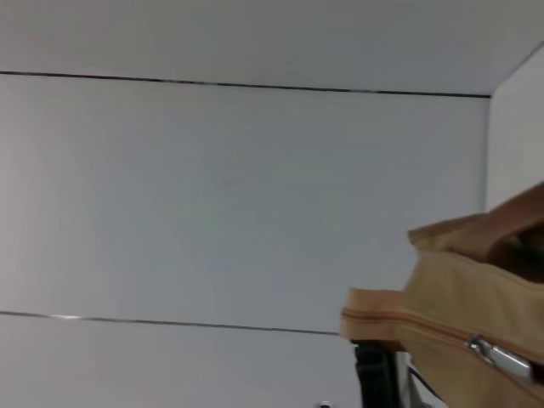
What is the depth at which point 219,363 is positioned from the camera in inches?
31.83

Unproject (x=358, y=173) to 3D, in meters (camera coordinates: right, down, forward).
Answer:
(0.131, -0.051, 0.834)

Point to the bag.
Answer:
(458,331)

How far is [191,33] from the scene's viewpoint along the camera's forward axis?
27.75 inches

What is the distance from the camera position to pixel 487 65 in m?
0.740

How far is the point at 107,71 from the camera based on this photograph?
0.845 m

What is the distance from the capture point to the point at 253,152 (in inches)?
33.30

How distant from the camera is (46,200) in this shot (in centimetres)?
85.1

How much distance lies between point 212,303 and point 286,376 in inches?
6.39

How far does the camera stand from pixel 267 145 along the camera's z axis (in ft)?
2.776

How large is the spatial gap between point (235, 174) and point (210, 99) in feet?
0.438

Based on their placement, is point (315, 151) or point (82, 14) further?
point (315, 151)

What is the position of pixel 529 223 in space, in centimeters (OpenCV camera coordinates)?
(13.3, 0.9, 27.3)

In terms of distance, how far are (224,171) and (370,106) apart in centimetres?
26.1

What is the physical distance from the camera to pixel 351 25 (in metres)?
0.655

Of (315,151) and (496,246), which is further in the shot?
(315,151)

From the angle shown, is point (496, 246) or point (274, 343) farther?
point (274, 343)

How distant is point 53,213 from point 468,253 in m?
0.732
